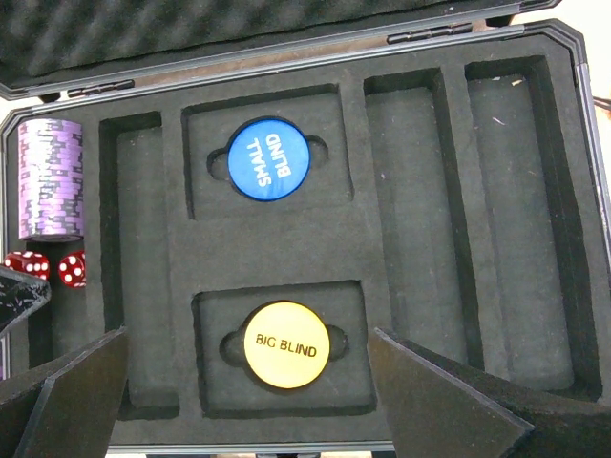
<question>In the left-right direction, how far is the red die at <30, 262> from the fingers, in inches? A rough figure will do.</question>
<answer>left by 5 inches</answer>
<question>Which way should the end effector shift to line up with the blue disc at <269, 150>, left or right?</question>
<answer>right</answer>
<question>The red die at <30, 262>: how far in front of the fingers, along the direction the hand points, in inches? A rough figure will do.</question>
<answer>around 3 inches</answer>
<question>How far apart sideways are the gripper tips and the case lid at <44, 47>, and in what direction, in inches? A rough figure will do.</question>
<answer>left by 5 inches</answer>
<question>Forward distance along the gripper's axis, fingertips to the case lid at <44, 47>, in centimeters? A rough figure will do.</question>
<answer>around 18 centimeters</answer>
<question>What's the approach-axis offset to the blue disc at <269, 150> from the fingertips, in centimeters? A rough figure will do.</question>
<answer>around 13 centimeters</answer>
